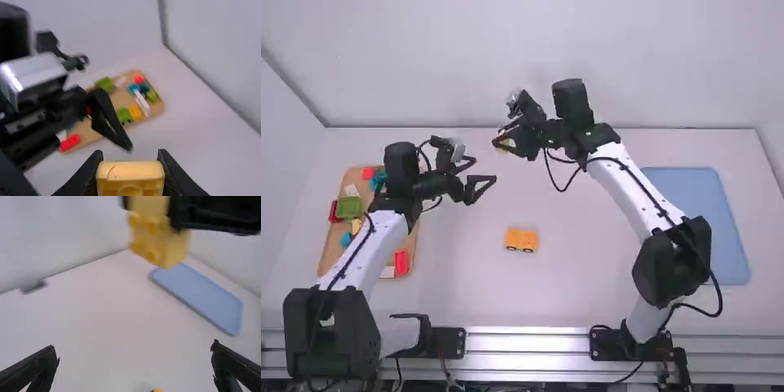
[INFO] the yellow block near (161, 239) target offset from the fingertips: 0.01 m right, 0.06 m up and 0.02 m forward
